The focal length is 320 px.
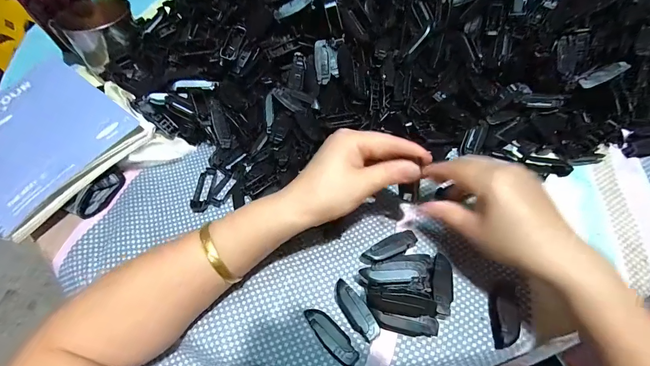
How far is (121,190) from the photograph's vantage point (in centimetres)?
37.2

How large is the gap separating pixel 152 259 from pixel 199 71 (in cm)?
23.7

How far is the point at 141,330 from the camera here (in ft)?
0.782

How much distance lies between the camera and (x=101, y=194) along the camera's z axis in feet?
1.187

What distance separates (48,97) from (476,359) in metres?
0.635

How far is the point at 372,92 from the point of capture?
358 mm

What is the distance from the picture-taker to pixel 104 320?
0.226 meters

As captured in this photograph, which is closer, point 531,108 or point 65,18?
point 531,108

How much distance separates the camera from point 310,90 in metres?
0.382

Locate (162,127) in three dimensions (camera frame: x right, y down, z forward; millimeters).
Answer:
(-198, -68, 392)

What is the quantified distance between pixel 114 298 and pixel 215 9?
0.330 meters

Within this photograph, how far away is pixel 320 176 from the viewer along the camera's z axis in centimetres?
24.9

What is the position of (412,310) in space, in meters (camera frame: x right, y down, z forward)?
(0.073, 0.105, 0.266)

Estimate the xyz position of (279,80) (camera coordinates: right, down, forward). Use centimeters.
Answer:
(-5.5, -12.3, 38.7)

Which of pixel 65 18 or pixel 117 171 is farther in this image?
pixel 65 18

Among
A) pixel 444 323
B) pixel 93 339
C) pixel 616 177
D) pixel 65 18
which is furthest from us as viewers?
pixel 65 18

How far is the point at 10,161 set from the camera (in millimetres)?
430

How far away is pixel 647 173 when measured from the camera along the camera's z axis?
1.200 ft

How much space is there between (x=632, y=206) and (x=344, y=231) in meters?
0.302

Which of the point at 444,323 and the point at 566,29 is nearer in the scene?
the point at 444,323

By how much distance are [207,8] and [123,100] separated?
0.165 meters

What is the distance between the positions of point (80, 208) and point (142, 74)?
192 millimetres

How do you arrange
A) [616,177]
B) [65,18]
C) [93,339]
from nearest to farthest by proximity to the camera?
[93,339] → [616,177] → [65,18]
